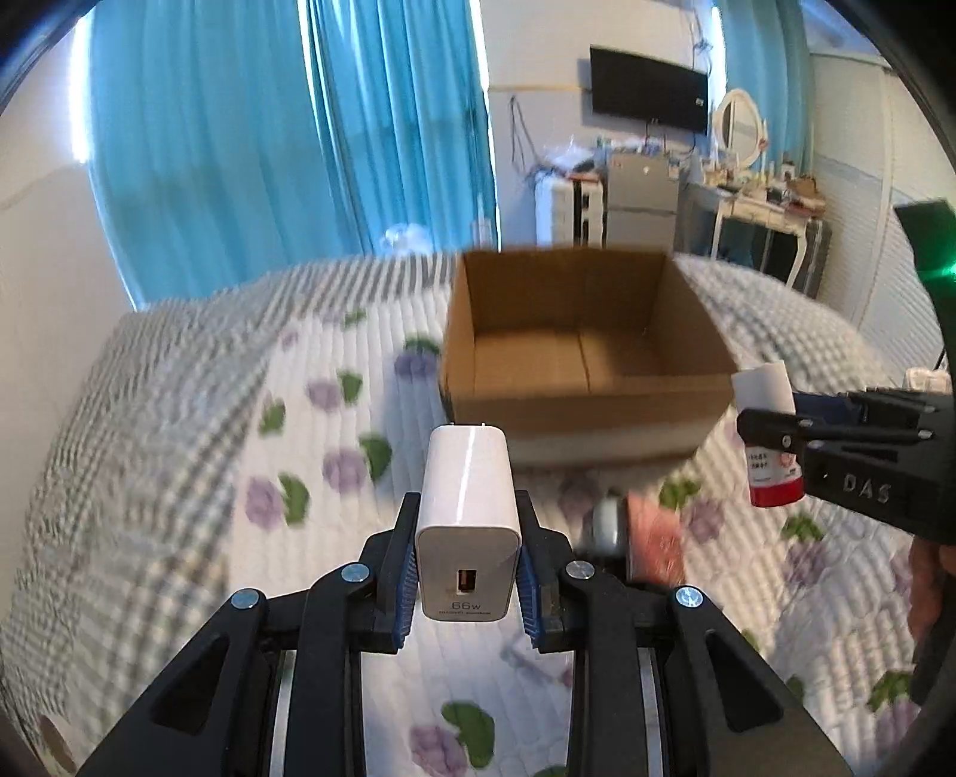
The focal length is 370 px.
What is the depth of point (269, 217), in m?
1.192
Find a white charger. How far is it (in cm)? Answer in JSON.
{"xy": [469, 532], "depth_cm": 8.5}
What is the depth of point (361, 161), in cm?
171.8
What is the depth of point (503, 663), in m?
0.200
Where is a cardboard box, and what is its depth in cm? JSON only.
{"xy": [592, 354], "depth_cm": 37.3}
